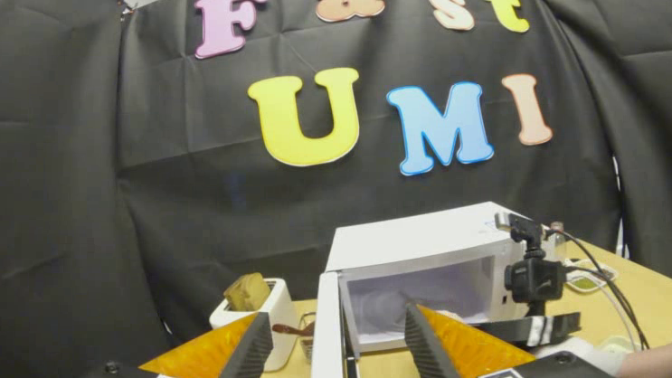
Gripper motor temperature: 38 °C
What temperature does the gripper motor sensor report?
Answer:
The gripper motor temperature is 38 °C.
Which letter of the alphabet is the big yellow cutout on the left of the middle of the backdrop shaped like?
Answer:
It is shaped like the letter U.
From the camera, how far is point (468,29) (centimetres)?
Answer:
89.7
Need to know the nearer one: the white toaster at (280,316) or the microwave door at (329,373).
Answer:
microwave door
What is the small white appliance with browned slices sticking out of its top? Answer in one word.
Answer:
Toaster
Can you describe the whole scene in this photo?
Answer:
A robot gripper with orange parts reaches toward an open white appliance on a light wooden table. A white toaster with bread in it sits to the left, and a black device with cables is on the right. Behind the table hangs a dark cloth decorated with large colorful letters.
